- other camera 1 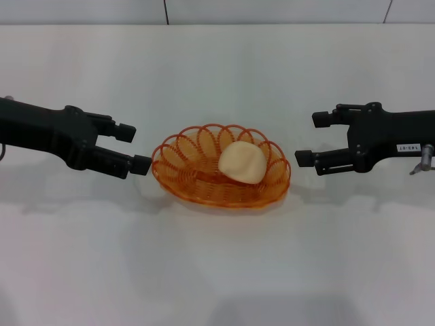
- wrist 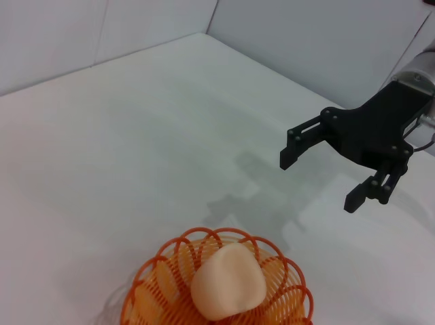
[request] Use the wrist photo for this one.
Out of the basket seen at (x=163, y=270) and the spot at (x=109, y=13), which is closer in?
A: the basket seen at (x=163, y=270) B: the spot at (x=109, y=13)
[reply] A: the basket seen at (x=163, y=270)
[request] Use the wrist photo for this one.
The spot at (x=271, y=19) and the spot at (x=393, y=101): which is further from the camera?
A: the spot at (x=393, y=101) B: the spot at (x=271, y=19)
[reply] B: the spot at (x=271, y=19)
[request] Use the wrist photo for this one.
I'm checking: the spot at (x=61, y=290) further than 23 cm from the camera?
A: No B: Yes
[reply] B: Yes
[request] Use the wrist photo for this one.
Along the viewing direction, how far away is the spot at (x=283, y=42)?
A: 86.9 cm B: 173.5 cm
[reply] A: 86.9 cm
